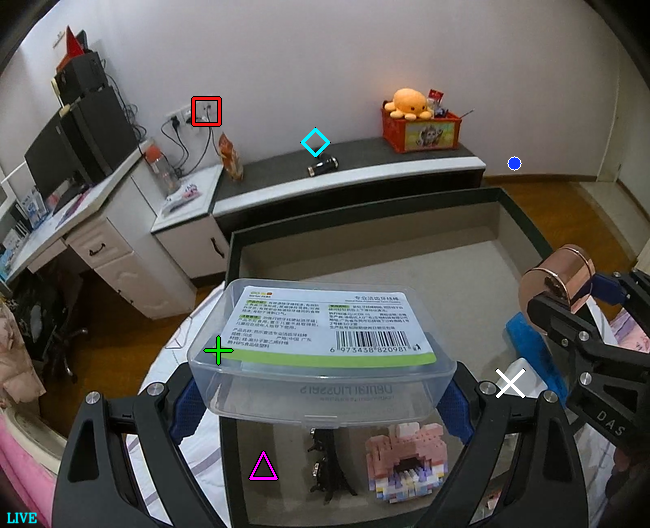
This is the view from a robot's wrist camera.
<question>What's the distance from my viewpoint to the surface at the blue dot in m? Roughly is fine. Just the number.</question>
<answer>1.24</answer>
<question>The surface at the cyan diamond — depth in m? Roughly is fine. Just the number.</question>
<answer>1.09</answer>
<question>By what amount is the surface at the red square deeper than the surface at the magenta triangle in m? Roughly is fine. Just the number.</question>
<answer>0.74</answer>
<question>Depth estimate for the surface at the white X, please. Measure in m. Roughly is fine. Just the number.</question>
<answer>0.12</answer>
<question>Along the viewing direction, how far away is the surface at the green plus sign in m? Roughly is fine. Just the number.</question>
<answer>0.07</answer>
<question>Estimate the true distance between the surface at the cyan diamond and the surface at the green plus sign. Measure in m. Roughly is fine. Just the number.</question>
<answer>1.19</answer>
